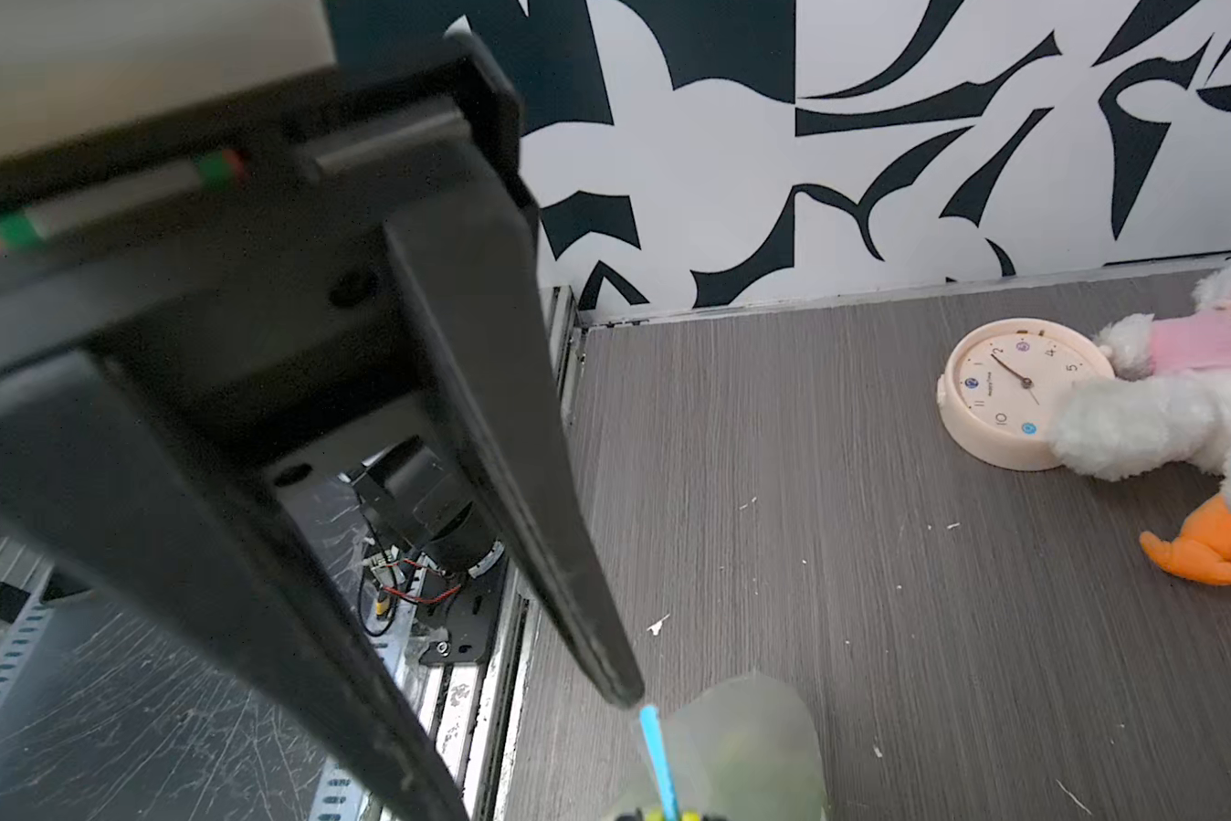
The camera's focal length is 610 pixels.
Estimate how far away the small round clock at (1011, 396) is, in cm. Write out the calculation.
Physical span: about 13.1 cm
Endpoints: (975, 456), (1056, 324)
Apparent span = sqrt((1056 - 975)^2 + (456 - 324)^2) = 155 px
Distance from the camera = focal length * physical span / apparent span = 610 * 13.1 / 155 = 51.6 cm
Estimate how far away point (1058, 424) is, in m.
0.429
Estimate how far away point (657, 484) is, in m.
0.550
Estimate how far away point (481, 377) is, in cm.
9.6
